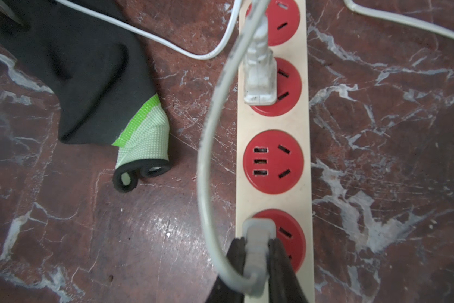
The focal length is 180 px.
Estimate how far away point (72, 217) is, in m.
0.15
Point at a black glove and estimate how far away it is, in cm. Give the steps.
Position in the image: (84, 75)
Opposite edges: (53, 92), (138, 40)
Span in the image = sqrt((138 - 53)^2 + (92 - 40)^2) = 100 px
Physical span ≈ 8.5 cm
Distance from the camera = focal length * physical span / span in the image = 180 * 8.5 / 100 = 15.3 cm
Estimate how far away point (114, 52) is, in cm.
14.7
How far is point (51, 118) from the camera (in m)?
0.17
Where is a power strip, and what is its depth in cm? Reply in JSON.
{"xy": [306, 118], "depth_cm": 11.4}
